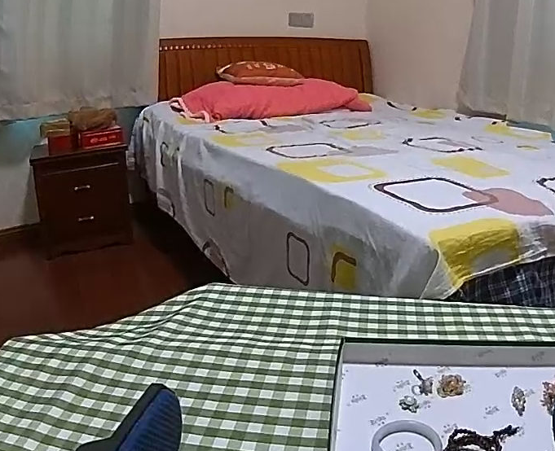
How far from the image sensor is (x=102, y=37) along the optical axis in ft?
7.569

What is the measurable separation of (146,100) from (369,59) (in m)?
1.499

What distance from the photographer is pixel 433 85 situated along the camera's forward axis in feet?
8.829

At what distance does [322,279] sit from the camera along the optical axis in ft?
3.550

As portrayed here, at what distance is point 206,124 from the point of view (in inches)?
84.41

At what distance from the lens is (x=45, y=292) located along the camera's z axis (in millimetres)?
1922

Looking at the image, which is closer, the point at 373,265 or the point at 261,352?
the point at 261,352

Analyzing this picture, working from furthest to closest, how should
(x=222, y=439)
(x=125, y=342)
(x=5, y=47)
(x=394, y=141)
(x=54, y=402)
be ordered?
1. (x=5, y=47)
2. (x=394, y=141)
3. (x=125, y=342)
4. (x=54, y=402)
5. (x=222, y=439)

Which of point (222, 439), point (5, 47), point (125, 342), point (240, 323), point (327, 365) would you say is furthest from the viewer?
point (5, 47)

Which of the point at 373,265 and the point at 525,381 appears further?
the point at 373,265

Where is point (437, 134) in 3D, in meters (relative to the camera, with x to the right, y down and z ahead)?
(0.608, -0.358, 1.853)

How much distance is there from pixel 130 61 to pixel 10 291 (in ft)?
4.094

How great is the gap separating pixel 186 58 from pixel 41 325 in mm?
1578

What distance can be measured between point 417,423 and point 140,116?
2.321 meters

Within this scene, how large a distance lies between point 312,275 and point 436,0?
217.2 centimetres

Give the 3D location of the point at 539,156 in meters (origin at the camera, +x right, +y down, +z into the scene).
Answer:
(0.880, -0.248, 1.537)

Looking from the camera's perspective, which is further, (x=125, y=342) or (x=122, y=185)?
(x=122, y=185)

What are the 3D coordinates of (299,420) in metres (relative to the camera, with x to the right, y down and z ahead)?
(0.019, 0.206, 0.505)

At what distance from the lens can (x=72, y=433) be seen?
0.481 m

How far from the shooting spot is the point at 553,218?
3.159ft

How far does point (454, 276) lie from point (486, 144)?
109.0 centimetres

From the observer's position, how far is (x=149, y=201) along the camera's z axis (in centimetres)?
268.9

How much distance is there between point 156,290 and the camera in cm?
192.9
